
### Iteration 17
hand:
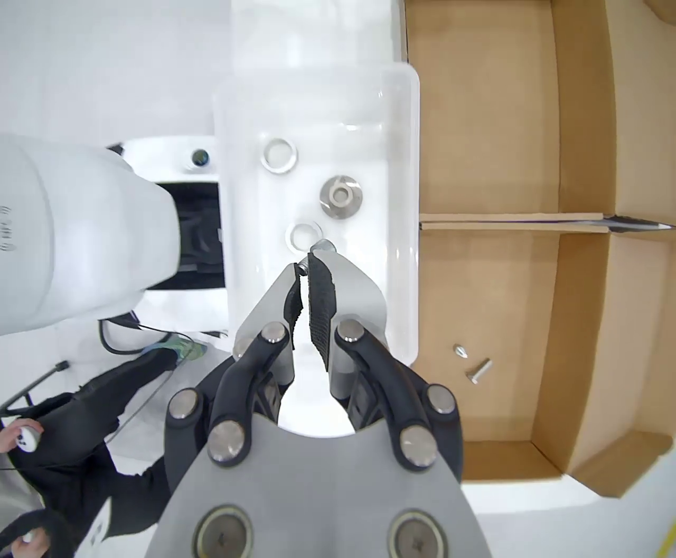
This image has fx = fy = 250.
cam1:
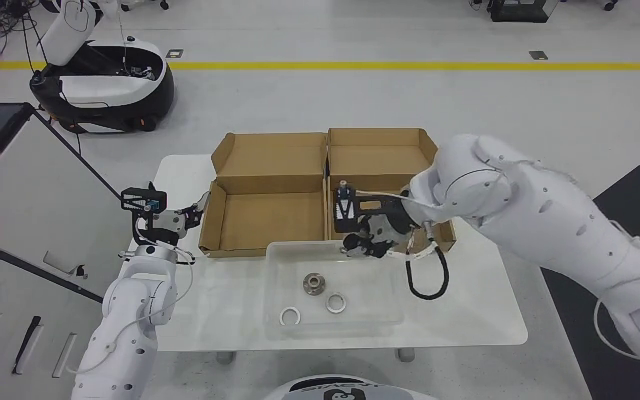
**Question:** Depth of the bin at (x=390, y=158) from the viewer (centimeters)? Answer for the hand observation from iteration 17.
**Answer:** 32.2 centimeters

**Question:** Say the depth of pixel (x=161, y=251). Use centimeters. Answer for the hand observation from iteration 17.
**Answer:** 37.4 centimeters


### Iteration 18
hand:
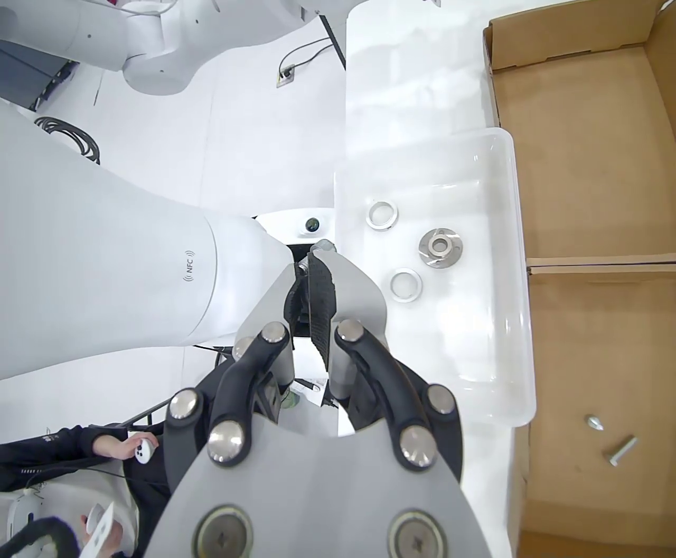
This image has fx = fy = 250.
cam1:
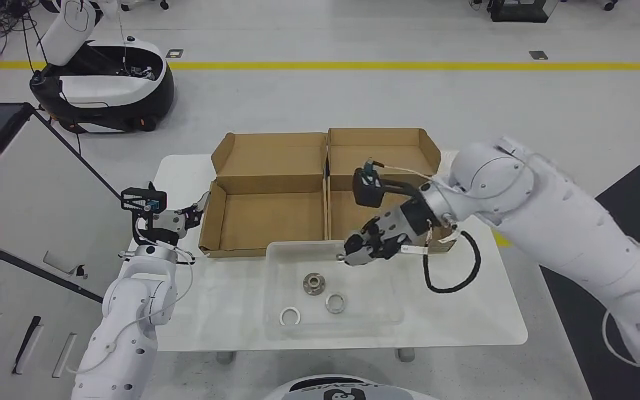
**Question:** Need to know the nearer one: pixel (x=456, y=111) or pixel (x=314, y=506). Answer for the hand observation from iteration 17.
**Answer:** pixel (x=314, y=506)

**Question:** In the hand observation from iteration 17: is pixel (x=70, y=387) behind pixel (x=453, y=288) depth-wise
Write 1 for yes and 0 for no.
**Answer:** 1

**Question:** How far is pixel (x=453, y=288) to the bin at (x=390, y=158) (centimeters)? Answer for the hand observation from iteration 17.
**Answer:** 19.1 centimeters

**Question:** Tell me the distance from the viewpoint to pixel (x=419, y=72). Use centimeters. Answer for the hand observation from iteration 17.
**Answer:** 30.4 centimeters

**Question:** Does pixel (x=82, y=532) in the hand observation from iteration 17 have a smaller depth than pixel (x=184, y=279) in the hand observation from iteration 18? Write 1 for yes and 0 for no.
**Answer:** 0

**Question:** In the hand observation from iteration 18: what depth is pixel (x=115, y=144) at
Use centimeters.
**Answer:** 208.1 centimeters

